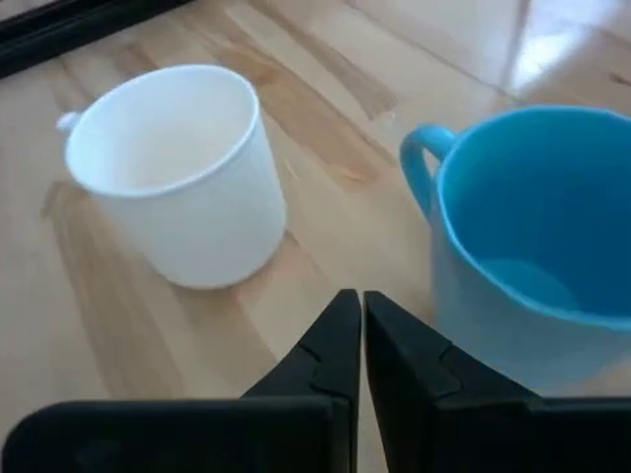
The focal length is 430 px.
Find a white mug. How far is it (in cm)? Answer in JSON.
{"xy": [170, 159], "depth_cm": 23.6}
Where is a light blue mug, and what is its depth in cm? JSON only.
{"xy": [585, 216], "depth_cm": 17.7}
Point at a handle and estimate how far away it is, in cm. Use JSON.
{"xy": [433, 138], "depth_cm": 17.1}
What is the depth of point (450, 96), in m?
0.315
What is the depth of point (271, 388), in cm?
6.0
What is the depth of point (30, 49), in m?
0.400
